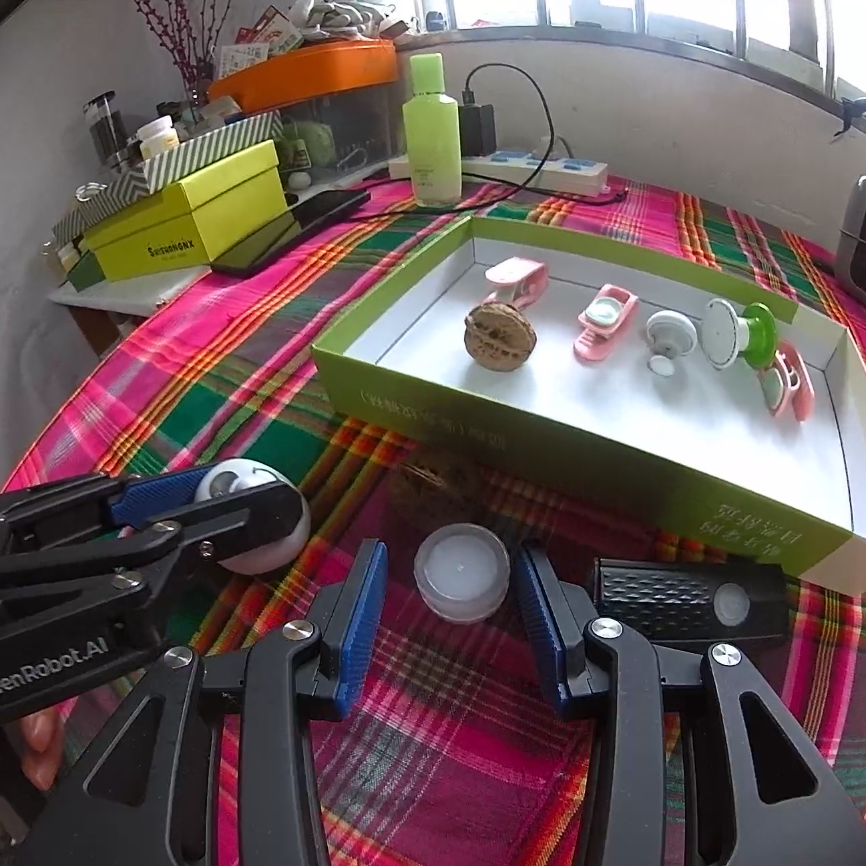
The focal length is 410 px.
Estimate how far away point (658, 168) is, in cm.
42.0
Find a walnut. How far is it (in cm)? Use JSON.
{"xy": [434, 478], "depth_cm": 12.4}
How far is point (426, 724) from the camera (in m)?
0.099
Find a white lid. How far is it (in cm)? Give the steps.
Location: (462, 579)
Endpoints: (413, 573), (510, 573)
Apparent size = 510 - 413 = 97 px
Actual size ≈ 2.7 cm
Depth = focal length * actual size / apparent size = 410 * 2.7 / 97 = 11.4 cm
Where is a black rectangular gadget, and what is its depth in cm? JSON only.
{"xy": [691, 598], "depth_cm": 9.2}
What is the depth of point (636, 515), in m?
0.128
